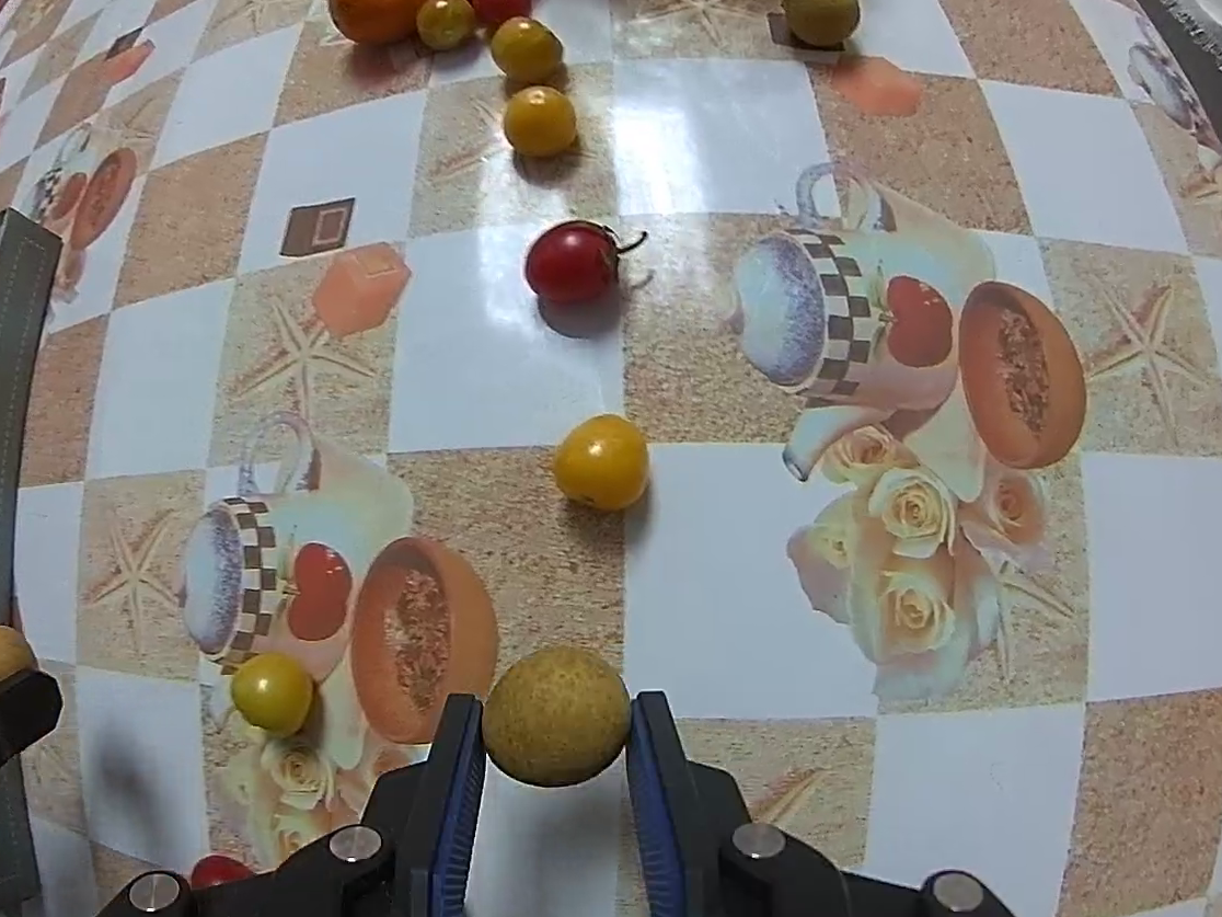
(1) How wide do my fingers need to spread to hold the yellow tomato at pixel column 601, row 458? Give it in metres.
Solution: 0.020
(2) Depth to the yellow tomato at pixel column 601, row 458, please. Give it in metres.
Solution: 0.144
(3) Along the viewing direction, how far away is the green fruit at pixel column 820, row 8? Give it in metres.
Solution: 0.144
